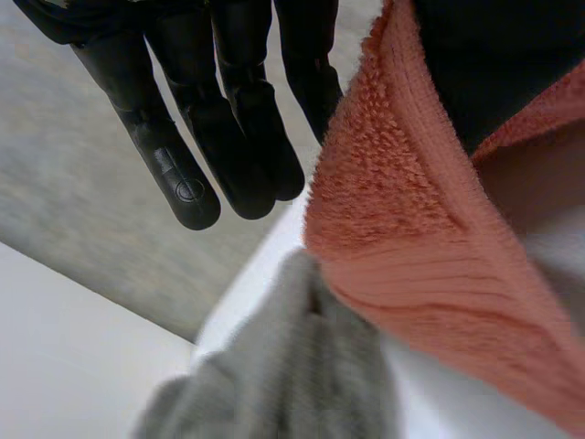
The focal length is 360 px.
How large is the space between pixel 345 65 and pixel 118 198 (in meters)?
0.429

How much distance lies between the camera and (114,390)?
17.03 inches

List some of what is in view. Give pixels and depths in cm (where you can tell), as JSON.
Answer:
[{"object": "orange towel", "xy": [402, 229]}, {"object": "grey cloth", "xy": [292, 366], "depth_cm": 21.1}]

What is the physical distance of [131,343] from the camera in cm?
52.9

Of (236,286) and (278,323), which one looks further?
(236,286)

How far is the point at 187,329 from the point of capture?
0.640 m

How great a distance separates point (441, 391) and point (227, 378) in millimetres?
143

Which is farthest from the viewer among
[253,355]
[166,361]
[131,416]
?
[166,361]

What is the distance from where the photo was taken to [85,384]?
0.413 m

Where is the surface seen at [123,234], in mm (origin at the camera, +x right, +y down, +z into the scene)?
(-277, 20, 584)

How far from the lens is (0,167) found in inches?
20.76

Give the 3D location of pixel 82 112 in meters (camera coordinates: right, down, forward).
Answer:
(-0.314, -0.165, 0.531)

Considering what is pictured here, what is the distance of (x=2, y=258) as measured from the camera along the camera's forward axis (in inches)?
20.11

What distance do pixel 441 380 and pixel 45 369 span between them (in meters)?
0.423

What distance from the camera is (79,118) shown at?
53.2 centimetres

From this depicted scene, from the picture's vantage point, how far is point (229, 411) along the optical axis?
0.220 metres

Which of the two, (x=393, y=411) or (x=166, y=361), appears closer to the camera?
(x=393, y=411)

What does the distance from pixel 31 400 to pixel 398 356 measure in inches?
14.59
